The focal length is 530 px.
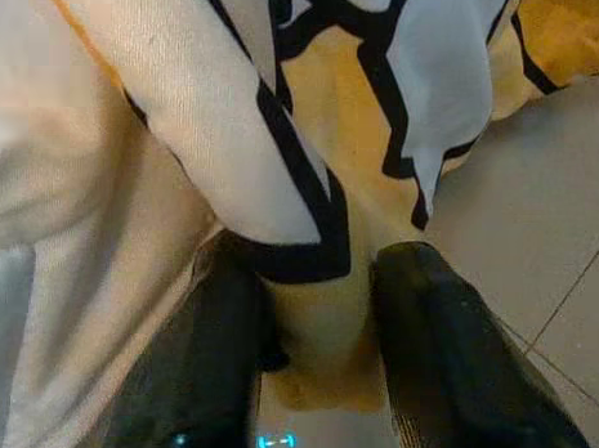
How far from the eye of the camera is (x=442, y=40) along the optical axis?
134 mm

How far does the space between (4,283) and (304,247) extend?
0.055 m

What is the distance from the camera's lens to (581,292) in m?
0.652

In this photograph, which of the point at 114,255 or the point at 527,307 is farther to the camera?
the point at 527,307

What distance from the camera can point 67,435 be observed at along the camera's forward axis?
0.321 ft

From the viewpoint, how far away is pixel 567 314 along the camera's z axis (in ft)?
2.111

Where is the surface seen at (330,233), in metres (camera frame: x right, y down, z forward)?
(0.004, 0.001, 0.075)

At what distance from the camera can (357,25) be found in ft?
0.367

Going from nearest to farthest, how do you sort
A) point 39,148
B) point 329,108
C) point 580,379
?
point 39,148
point 329,108
point 580,379

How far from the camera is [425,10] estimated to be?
12.4cm

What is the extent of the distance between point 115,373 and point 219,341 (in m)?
0.045

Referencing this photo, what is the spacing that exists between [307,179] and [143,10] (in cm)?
2.9

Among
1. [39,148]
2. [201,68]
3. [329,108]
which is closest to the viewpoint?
[201,68]

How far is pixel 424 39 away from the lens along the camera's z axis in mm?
128

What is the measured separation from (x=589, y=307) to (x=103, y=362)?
26.65 inches

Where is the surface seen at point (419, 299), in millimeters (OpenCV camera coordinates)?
(16, 10, 73)

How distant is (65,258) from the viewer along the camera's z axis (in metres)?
0.093

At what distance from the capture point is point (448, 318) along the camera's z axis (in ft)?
0.229

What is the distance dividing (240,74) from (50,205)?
46mm

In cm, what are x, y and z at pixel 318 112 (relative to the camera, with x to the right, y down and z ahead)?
(0.4, -2.2, 10.5)

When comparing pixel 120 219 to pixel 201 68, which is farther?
pixel 120 219

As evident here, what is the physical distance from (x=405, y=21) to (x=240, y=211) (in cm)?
7.6

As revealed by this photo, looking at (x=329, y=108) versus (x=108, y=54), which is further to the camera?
(x=329, y=108)
